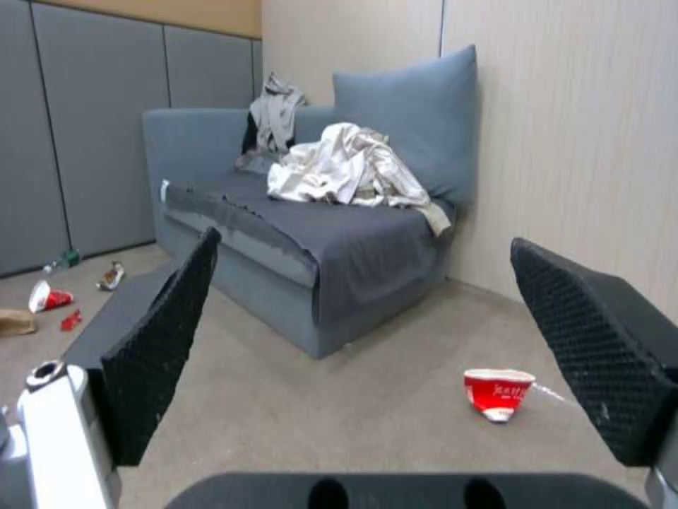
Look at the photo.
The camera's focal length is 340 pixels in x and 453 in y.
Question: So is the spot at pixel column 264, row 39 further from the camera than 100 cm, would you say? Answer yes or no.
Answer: yes

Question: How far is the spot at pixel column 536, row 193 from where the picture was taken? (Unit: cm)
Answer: 118.4 cm

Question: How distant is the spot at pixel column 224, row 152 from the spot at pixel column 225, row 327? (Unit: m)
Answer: 0.973 m

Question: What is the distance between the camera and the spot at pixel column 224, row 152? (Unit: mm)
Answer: 1871 mm

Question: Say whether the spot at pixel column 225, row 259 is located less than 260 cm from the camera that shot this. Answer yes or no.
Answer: yes

